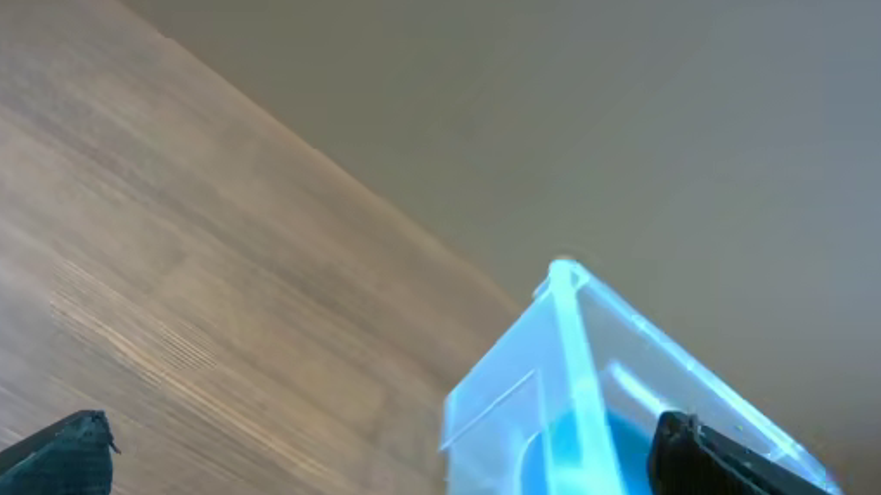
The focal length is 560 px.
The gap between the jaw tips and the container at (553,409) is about 8.4 in.
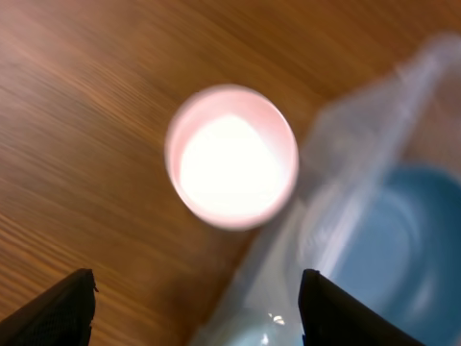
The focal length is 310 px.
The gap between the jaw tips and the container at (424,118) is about 16.2 in.
